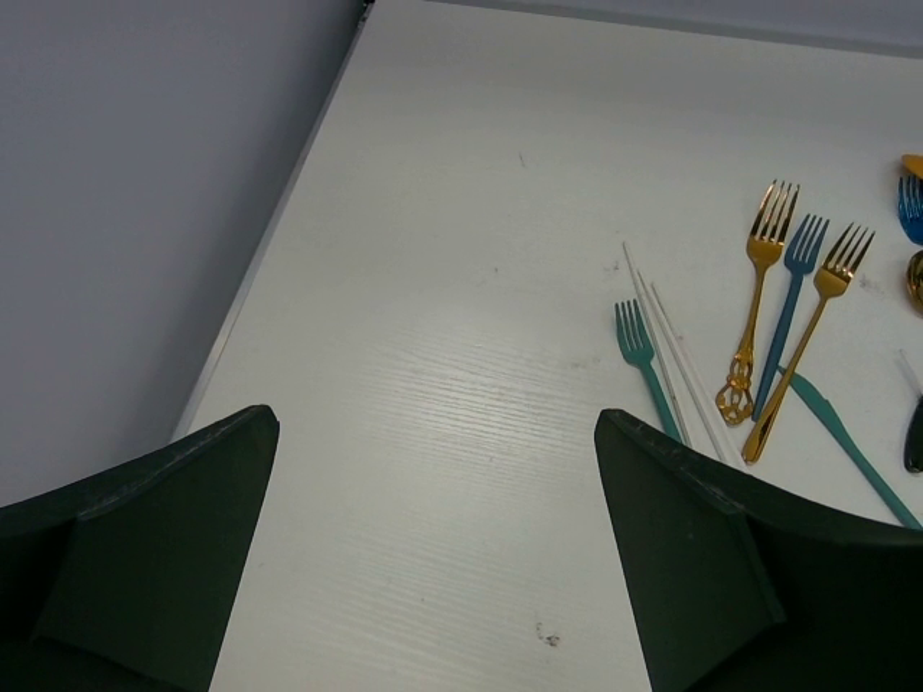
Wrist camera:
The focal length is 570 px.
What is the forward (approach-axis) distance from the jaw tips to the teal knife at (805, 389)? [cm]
15.3cm

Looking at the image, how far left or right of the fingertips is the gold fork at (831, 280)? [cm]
29.2cm to the right

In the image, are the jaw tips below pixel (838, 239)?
Yes

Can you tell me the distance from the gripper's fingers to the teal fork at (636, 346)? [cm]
30.4cm

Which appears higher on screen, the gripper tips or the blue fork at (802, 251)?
The blue fork at (802, 251)

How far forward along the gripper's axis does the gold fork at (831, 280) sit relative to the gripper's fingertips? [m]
0.236m

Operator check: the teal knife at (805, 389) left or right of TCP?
Right

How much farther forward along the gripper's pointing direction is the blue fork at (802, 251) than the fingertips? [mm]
262mm

